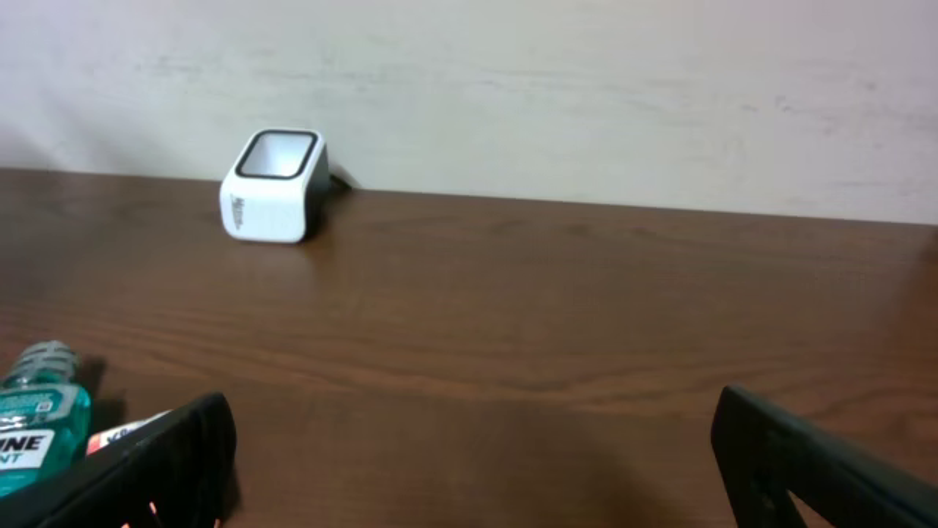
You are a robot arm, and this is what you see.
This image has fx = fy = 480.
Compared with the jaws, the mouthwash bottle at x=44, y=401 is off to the left.
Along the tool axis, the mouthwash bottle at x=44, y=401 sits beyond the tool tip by 13 centimeters.
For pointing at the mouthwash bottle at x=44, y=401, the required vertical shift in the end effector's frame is down.
